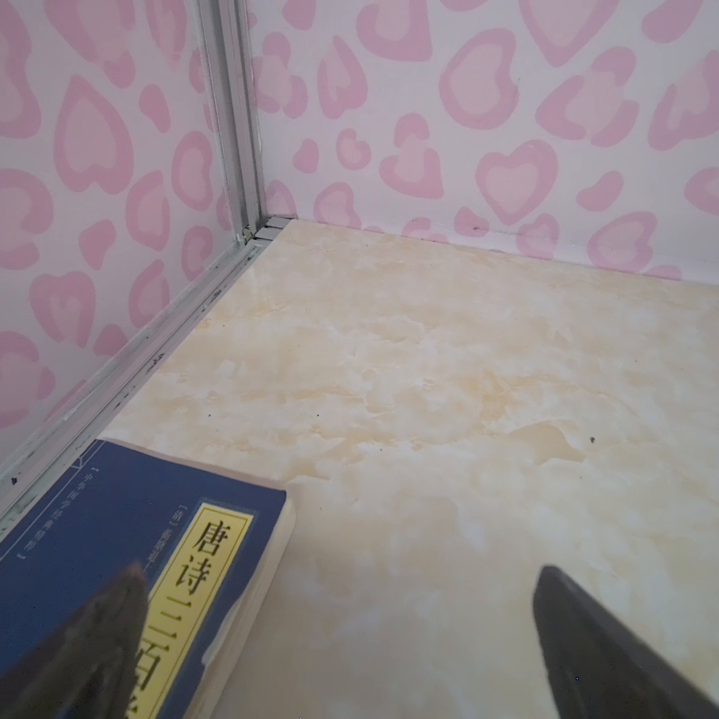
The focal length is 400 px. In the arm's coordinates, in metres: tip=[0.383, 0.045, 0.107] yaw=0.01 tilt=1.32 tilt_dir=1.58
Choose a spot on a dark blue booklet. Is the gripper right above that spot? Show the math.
Dark blue booklet: at (88, 561)
Going straight down, the gripper lands at: (331, 699)
Offset right in the image ≈ -0.110 m
Offset up in the image ≈ 0.045 m
Image right, in the arm's axes = (cos(yaw), sin(yaw)) = (cos(0.01), sin(0.01)) = (1.000, 0.010)
Image up, in the arm's axes = (-sin(yaw), cos(yaw)) = (-0.010, 1.000)
Move = offset right * image right + offset up * image up = -0.110 * (1.000, 0.010) + 0.045 * (-0.010, 1.000) = (-0.110, 0.044) m
New position = tip + move = (0.383, 0.045) + (-0.110, 0.044) = (0.273, 0.089) m
Length of the move = sqrt((-0.110)^2 + 0.044^2) = 0.118 m
Lined up (within 0.02 m)? 0.118 >= 0.02, so no
